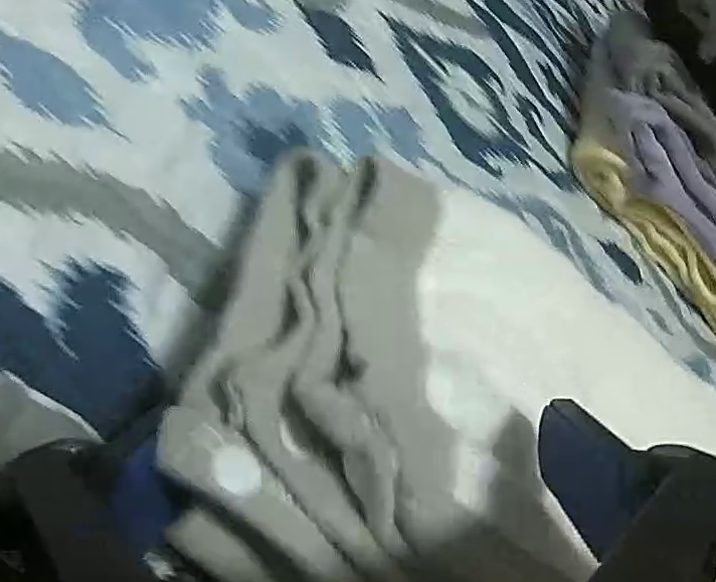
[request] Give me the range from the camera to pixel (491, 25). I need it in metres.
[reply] 0.394
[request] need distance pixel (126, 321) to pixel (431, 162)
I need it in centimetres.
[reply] 15.7
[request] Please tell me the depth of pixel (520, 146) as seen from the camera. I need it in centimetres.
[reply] 34.5
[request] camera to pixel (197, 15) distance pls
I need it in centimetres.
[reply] 21.4
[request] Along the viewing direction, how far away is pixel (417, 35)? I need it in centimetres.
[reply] 32.1
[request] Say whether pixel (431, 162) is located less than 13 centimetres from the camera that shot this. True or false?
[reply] false
